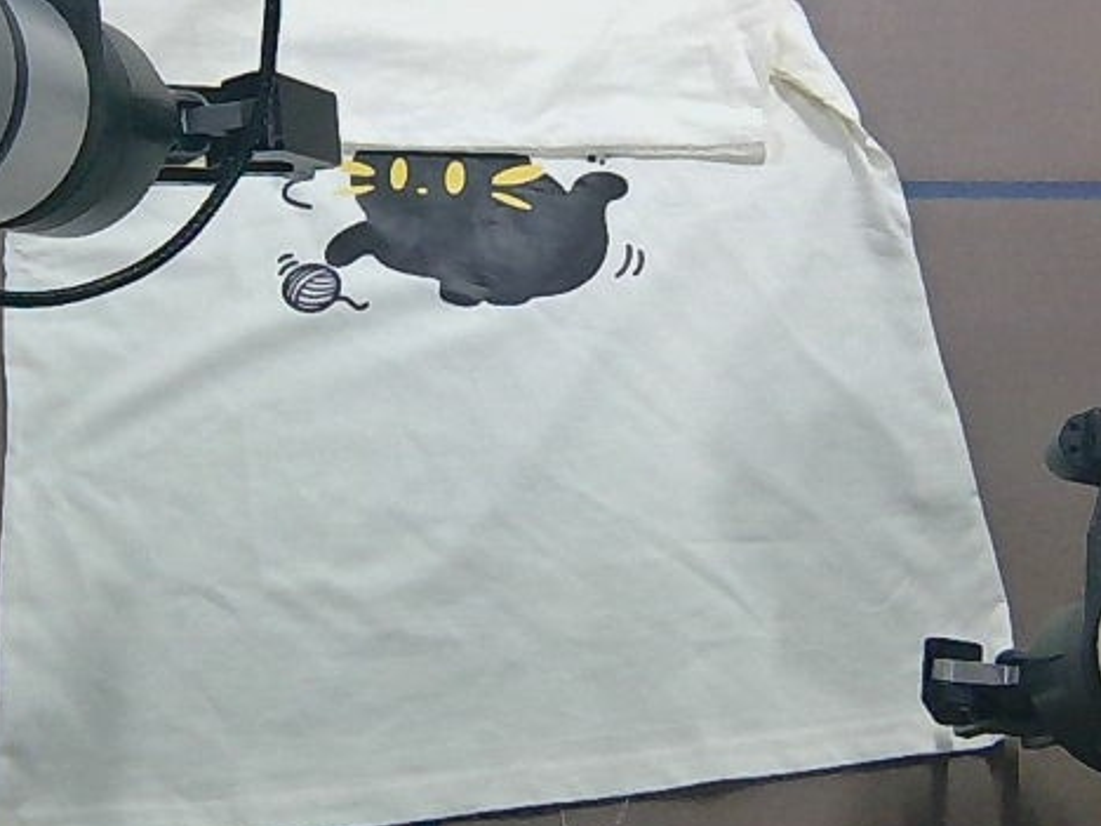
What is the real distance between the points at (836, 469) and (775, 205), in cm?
15.0
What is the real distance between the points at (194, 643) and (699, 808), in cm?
25.8
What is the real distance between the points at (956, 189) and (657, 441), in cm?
22.4
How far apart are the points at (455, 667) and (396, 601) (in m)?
0.04
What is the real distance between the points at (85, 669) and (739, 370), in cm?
36.4
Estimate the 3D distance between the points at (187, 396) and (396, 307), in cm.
11.9
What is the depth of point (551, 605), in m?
0.82
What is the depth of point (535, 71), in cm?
91.8
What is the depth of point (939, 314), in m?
0.88
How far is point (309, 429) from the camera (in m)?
0.85
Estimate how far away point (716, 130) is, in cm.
90.1
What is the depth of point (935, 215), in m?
0.90
